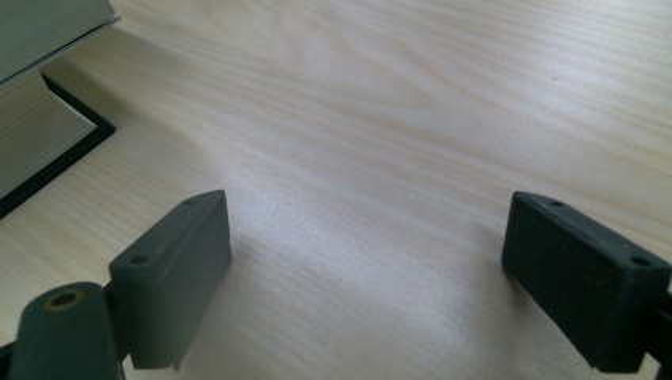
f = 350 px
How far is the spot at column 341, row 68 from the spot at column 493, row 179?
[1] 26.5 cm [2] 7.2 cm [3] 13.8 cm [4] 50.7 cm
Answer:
[2]
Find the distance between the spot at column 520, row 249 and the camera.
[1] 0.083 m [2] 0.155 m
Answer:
[1]
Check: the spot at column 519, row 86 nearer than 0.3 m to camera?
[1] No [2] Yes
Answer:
[2]
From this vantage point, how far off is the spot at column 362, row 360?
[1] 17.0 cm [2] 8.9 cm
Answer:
[2]
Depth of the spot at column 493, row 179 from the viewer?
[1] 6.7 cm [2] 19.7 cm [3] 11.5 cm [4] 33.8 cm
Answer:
[3]
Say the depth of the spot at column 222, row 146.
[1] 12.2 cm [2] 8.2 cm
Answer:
[1]
